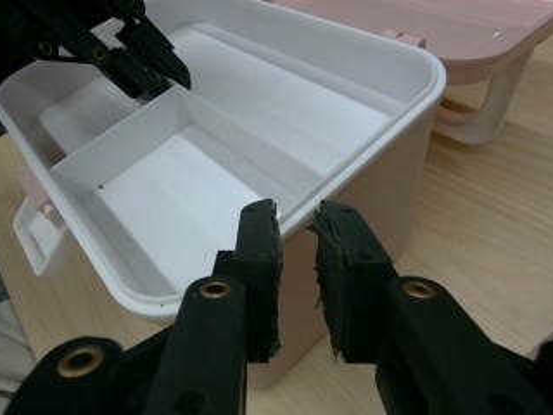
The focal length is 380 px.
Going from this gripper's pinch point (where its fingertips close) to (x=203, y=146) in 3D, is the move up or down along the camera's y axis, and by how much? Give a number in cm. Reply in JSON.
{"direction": "up", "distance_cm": 3.8}

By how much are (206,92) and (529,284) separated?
222 mm

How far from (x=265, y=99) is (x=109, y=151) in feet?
0.281

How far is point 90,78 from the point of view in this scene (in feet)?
0.824

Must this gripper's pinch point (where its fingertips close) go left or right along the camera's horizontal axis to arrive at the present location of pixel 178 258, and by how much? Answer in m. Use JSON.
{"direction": "left", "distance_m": 0.045}

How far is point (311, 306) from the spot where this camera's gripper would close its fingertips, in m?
0.079

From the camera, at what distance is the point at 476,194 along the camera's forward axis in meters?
0.269

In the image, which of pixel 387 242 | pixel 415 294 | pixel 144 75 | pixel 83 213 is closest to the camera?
pixel 415 294

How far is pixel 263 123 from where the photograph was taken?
0.633 ft

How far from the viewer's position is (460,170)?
28.4 cm

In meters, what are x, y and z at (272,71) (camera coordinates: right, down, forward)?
(-0.003, -0.080, 0.221)

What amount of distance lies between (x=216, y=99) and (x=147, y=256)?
0.337ft

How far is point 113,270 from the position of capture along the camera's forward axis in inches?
4.86

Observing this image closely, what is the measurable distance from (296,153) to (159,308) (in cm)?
10.1

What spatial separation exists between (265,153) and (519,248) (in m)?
0.181

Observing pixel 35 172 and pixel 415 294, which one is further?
pixel 35 172

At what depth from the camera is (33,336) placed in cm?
26.6

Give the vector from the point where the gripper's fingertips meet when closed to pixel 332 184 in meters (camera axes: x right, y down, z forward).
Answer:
(0.014, -0.014, 0.017)

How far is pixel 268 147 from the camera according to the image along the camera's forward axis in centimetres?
16.6

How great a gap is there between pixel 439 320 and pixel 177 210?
0.130 m

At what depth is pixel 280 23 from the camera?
21.2cm

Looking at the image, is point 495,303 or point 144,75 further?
point 495,303

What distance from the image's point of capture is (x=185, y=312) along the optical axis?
6.3 centimetres

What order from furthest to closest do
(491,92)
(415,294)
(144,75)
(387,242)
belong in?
(491,92) > (387,242) > (144,75) > (415,294)

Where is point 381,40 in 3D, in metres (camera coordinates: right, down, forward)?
(0.047, -0.075, 0.171)

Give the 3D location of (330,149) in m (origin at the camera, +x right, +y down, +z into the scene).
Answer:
(0.025, -0.026, 0.172)

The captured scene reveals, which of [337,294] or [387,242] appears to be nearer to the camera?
[337,294]
